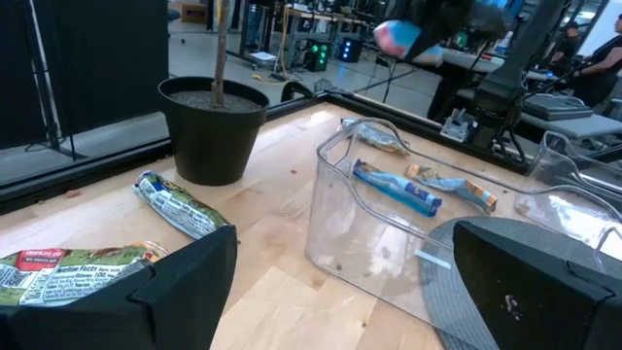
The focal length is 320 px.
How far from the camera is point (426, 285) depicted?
1.029 feet

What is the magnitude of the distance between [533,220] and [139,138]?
8.020ft

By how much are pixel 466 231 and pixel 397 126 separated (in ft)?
2.20

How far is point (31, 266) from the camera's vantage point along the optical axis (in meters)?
0.22

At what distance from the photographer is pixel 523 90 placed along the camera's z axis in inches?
24.22

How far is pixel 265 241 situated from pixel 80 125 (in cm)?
222.3

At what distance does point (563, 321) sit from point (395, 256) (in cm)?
26.1

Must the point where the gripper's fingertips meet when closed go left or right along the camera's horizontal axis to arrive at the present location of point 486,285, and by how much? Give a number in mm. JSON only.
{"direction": "right", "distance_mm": 39}

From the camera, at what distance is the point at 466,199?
47.5cm

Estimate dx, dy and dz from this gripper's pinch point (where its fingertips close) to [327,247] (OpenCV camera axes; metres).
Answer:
(0.003, 0.051, 0.210)

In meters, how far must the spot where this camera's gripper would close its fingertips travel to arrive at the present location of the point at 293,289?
0.19

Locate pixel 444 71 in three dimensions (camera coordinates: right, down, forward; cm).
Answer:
(45.2, -37.0, 108.3)

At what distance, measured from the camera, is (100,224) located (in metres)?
0.29

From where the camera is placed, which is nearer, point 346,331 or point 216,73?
point 346,331

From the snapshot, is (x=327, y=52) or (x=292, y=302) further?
(x=327, y=52)

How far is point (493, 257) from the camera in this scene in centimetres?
8.5

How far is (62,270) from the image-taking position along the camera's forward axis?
0.703 feet

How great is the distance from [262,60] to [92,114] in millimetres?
2933

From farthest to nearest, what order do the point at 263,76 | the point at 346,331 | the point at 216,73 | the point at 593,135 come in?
the point at 263,76 → the point at 593,135 → the point at 216,73 → the point at 346,331

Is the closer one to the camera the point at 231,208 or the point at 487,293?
the point at 487,293

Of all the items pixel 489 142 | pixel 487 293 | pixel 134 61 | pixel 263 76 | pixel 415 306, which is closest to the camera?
pixel 487 293

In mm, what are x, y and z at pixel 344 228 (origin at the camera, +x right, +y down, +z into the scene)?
(28, 46, 287)

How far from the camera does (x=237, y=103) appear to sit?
384 millimetres

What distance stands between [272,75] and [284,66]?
42.6 centimetres

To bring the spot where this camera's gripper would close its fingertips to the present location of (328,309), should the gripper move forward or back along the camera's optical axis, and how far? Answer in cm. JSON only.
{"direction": "forward", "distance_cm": 15.8}

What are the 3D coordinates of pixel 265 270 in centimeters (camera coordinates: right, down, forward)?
(-4.4, 8.5, 29.0)

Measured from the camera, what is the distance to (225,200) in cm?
36.6
